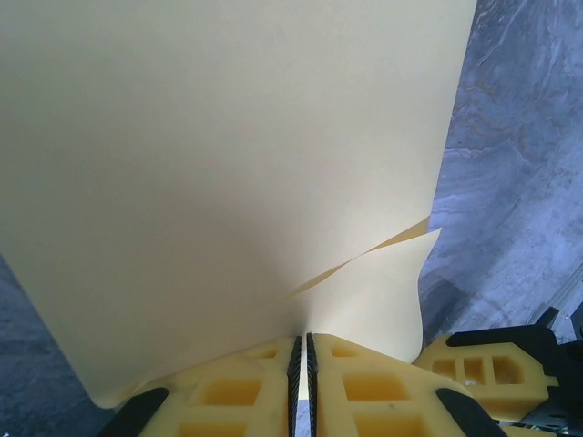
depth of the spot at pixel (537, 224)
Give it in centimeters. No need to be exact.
Maybe 22 cm.
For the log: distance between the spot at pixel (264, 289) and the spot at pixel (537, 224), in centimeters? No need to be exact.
The distance is about 22 cm.
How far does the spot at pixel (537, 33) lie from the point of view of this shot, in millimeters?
It's 115 mm away.
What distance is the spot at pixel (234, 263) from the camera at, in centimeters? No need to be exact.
Roughly 7 cm.
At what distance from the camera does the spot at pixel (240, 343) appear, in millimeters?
Roughly 78 mm.
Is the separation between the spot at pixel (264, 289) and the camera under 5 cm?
No
